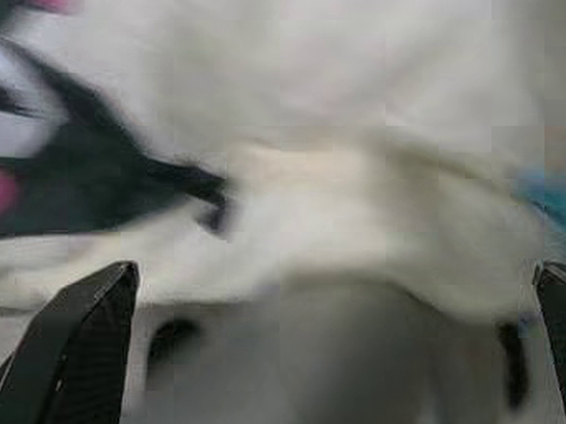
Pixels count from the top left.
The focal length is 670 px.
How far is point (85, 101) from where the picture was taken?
I'd say 22.6 centimeters.
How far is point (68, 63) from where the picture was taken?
I'd say 21.2 centimeters.
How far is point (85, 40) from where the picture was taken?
I'd say 20.2 centimeters.
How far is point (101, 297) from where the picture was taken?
I'd say 9.5 centimeters.
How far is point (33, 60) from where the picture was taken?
I'd say 21.7 centimeters.
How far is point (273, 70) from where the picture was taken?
I'd say 19.5 centimeters.
